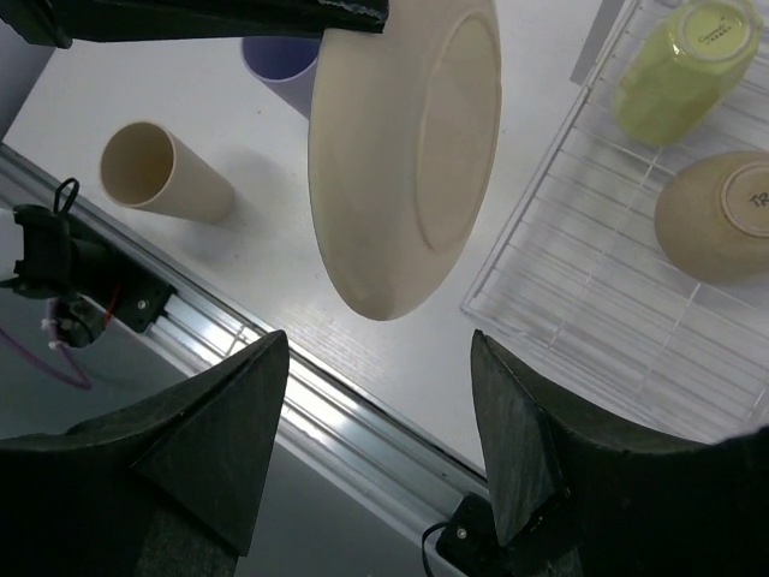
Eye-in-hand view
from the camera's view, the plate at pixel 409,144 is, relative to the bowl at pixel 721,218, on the left.
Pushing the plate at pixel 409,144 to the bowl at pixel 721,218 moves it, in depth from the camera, farther
